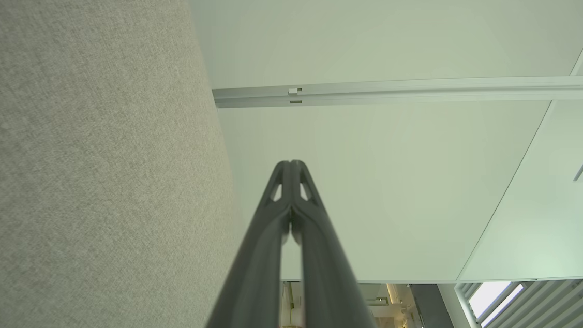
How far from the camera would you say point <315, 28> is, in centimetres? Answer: 61.2 cm
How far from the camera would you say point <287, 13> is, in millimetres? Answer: 591 mm
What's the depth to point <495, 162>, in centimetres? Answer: 87.1 cm
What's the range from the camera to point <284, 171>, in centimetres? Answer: 9.5 cm
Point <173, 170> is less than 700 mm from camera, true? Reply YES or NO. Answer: YES
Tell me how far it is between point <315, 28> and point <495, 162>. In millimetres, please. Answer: 770 mm
